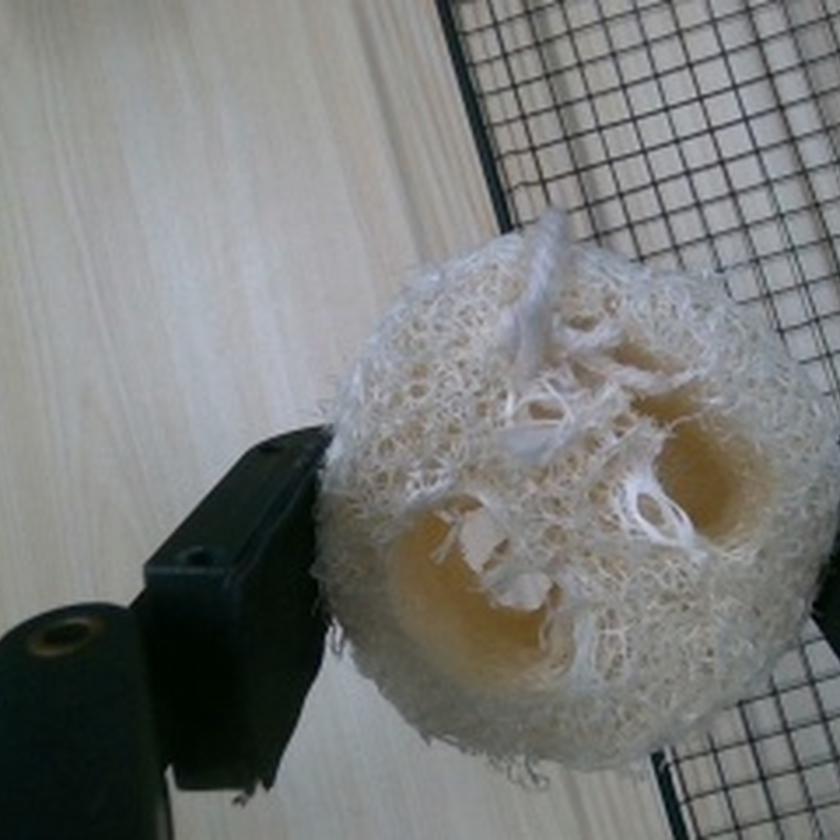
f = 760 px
Suppose a robot drags the pale loofah sponge a little to the left. Relative to the image, is that away from the centre or toward the centre?
Toward the centre.
Suppose another picture is butted against this photo's left edge. Is the pale loofah sponge nearer that shared border than the opposite edge?
No.
